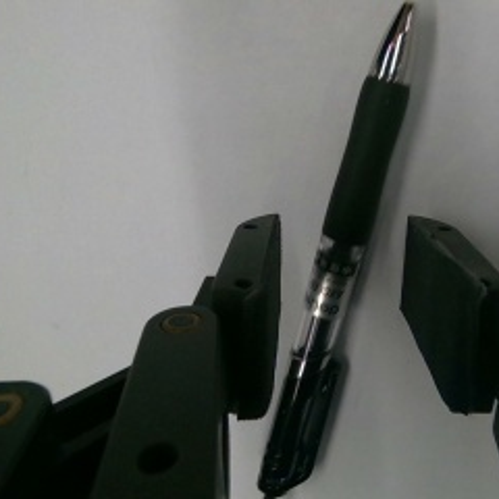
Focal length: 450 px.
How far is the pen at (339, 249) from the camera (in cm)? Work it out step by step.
Actual size ≈ 1.2 cm
Opposite edges: (318, 244), (362, 255)
Apparent size = √((362 - 318)² + (255 - 244)²) = 45 px
Depth = focal length × actual size / apparent size = 450 × 1.2 / 45 = 12.0 cm
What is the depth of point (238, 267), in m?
0.084
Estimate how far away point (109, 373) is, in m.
0.170
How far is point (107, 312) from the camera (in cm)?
16.2
